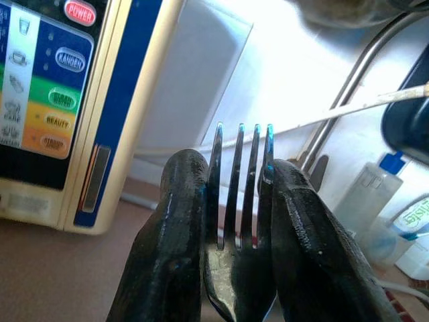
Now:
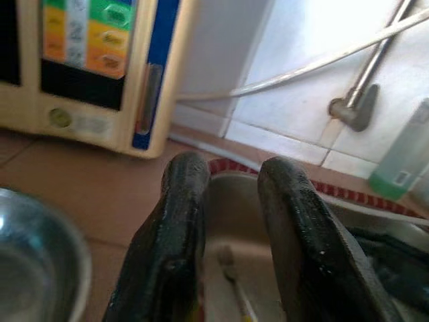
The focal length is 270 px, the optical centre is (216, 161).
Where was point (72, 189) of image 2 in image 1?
out of view
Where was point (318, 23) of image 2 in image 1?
[275, 91]
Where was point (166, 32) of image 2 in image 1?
[117, 116]
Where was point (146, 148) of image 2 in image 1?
[91, 225]
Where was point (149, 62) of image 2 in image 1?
[96, 143]
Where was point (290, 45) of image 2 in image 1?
[248, 110]
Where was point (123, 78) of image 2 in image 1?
[67, 158]
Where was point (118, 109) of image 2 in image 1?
[60, 188]
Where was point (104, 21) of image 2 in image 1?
[47, 104]
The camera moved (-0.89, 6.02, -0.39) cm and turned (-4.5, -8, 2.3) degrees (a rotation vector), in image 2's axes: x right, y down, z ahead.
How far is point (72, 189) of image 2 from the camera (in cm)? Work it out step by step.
In image 1: out of view, so can't triangulate
Depth ≈ 24.9 cm
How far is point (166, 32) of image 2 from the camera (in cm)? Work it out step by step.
In image 1: (117, 116)
Lens distortion: small
Without the rotation = (117, 116) rotated by (4.5, 8, -2.3) degrees = (155, 99)
Shift in y = 99 - 32 = 67 px
Pixels from centre = 99 - 161 = -62 px
Depth = (focal length · move down - pixels from centre · move ahead) / shift = (270 · 6.02 - (-62) · (-0.39)) / 67 = (1625.4 - 24.18) / 67 = 1601.22 / 67 = 23.9 cm
